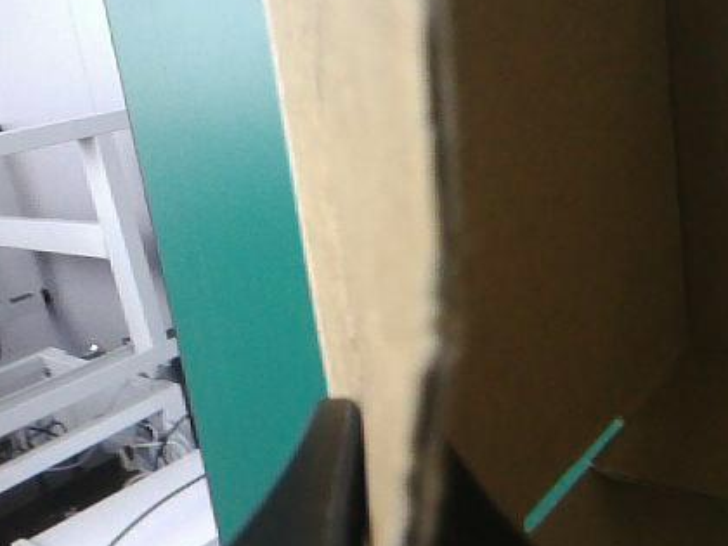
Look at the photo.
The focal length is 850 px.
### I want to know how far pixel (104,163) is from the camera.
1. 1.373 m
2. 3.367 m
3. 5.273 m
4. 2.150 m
4. 2.150 m

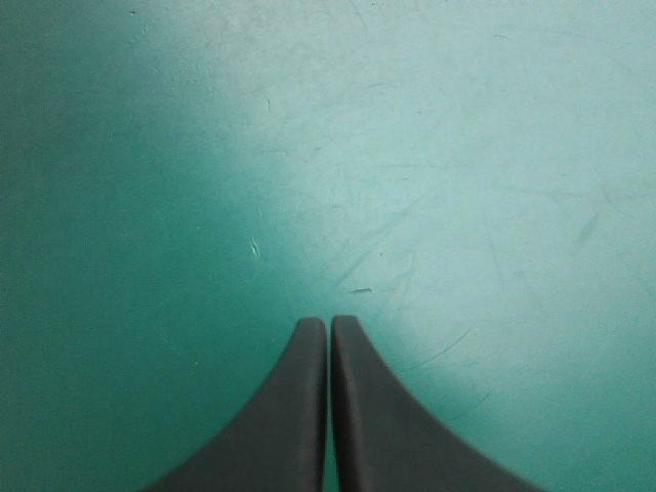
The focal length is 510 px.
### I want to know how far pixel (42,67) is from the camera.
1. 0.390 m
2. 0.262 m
2. 0.262 m

